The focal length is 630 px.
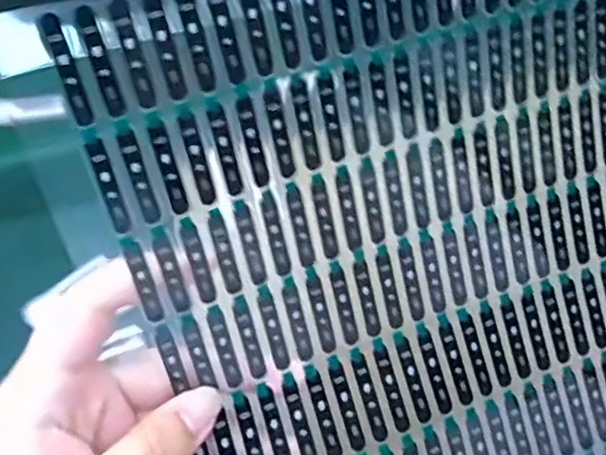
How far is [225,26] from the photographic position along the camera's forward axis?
0.18 m

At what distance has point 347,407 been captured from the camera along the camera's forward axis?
24.7cm

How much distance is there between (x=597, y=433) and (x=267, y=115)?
0.626 feet

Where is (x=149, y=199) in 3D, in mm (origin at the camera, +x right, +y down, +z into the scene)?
(-47, -10, 200)

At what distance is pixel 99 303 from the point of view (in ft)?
0.70

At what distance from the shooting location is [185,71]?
183 millimetres

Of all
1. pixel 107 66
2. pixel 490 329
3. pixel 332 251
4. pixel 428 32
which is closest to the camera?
pixel 107 66

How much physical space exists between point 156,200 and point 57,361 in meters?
0.06

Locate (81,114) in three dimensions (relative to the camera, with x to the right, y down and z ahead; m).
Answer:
(-0.063, -0.034, 0.181)

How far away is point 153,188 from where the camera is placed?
0.20 m

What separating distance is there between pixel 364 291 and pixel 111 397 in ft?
0.31

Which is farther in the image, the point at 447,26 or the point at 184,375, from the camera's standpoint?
the point at 184,375

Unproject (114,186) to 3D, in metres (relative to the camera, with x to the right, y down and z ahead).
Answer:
(-0.056, -0.014, 0.193)

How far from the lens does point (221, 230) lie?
21.3 cm

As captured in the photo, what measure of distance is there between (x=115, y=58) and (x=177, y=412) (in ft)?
0.40

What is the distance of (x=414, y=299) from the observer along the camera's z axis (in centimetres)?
24.6

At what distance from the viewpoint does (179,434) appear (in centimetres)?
22.6

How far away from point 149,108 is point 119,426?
0.12 meters

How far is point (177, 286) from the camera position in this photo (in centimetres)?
21.7

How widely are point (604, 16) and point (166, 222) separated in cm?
17.1

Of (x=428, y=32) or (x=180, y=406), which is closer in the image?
(x=428, y=32)

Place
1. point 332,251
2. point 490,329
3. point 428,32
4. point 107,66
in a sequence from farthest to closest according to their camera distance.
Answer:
point 490,329, point 332,251, point 428,32, point 107,66

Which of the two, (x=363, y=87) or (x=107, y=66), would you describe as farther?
(x=363, y=87)
